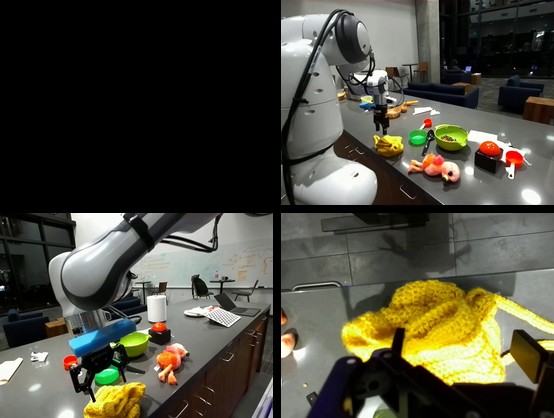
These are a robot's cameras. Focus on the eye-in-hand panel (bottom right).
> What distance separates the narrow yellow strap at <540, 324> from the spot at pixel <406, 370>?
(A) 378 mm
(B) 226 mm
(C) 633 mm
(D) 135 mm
(B)
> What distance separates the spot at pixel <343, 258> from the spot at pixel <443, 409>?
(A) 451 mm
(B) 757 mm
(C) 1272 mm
(C)
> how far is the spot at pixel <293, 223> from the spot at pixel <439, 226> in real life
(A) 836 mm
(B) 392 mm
(A)
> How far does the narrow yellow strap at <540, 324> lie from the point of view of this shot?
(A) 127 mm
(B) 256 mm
(B)
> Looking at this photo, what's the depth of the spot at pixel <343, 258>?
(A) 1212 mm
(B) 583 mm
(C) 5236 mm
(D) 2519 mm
(A)
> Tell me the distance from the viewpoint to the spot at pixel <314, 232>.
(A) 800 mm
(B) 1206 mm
(B)
